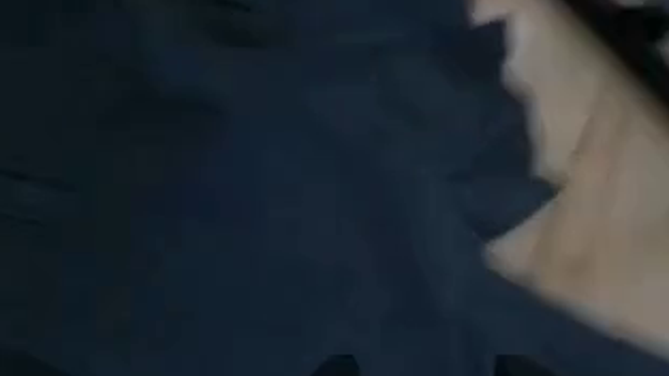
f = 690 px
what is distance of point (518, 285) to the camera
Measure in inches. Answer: approximately 16.8 inches
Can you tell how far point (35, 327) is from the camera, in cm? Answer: approximately 26.0 centimeters
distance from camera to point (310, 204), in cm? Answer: approximately 36.2 centimeters
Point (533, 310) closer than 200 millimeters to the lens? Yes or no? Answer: no
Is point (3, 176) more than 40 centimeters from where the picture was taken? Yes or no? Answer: no
